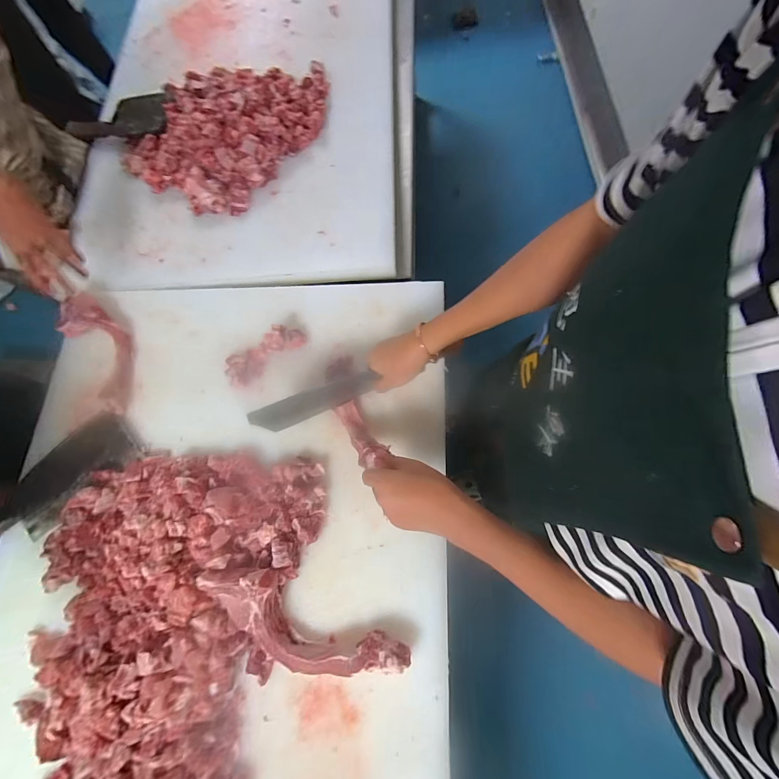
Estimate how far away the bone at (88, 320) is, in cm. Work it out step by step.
Endpoints: (68, 294), (125, 413)
Physical size ~ 26.3 cm
Apparent size = sqrt((125 - 68)**2 + (413 - 294)**2) = 132 px
Focal length ~ 350 px
Depth = focal length * physical size / apparent size = 350 * 26.3 / 132 = 69.7 cm
